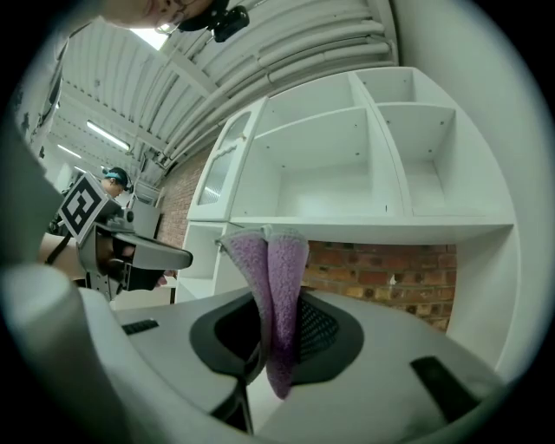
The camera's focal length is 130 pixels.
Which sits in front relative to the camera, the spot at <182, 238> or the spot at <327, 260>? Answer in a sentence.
Of the spot at <182, 238> and the spot at <327, 260>, the shallower in depth is the spot at <327, 260>.

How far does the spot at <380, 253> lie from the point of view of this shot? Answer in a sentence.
The distance from the camera to the spot at <380, 253> is 40.6 centimetres.

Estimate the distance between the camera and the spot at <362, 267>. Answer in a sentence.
The range from the camera to the spot at <362, 267> is 42.6 centimetres.

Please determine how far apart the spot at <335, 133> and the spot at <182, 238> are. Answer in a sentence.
A string stretched from the spot at <335, 133> to the spot at <182, 238> would measure 155.3 centimetres.

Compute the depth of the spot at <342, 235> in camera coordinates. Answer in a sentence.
The distance from the camera to the spot at <342, 235> comes out to 30.9 centimetres.

